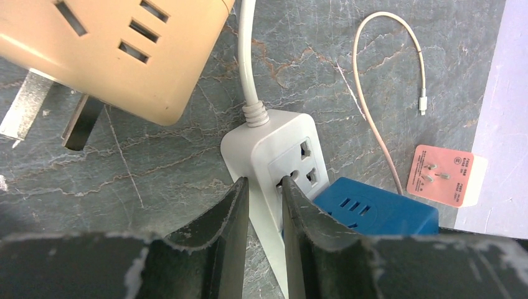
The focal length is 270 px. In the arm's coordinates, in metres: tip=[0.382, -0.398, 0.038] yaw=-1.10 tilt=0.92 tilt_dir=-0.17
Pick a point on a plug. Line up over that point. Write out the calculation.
Plug: at (272, 151)
Spot straight below the gripper: (264, 184)
Error right in the image ≈ 0.001 m
Error up in the image ≈ 0.020 m
Image right, in the arm's axes = (cos(yaw), sin(yaw)) = (cos(-1.10), sin(-1.10)) = (0.454, -0.891)
Image up, in the arm's axes = (-sin(yaw), cos(yaw)) = (0.891, 0.454)
Move = error right × image right + error up × image up = 0.001 × (0.454, -0.891) + 0.020 × (0.891, 0.454) = (0.018, 0.008) m
Goal = tip + move = (0.382, -0.398) + (0.018, 0.008) = (0.400, -0.390) m
Distance to move = √(0.018² + 0.008²) = 0.01970 m
Lined up to begin with (within 0.02 m)? 0.01970 < 0.02, so yes
